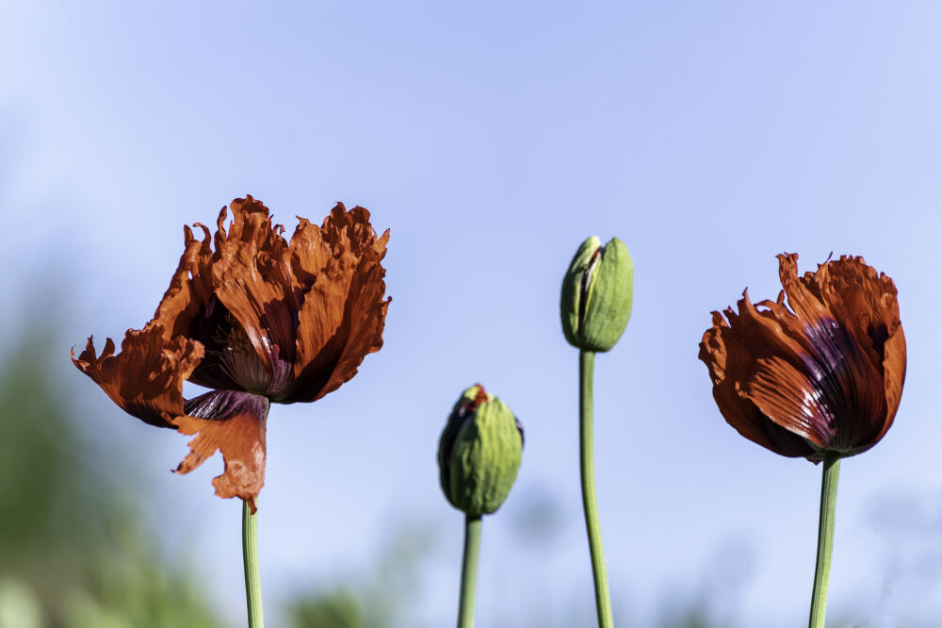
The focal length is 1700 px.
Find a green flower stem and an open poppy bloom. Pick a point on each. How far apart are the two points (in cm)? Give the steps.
Green flower stem: pixel (591, 487), depth ≈ 39.2 cm
Open poppy bloom: pixel (251, 332), depth ≈ 42.3 cm
Gap across the image ≈ 9.0 cm
Depth gap = 42.3 − 39.2 = 3.1 cm
Total distance = √(gap across the image² + depth gap²) = √(9.0² + 3.1²) = 9.5 cm
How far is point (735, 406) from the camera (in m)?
0.440
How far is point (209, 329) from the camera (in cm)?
43.6
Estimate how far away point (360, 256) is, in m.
0.428
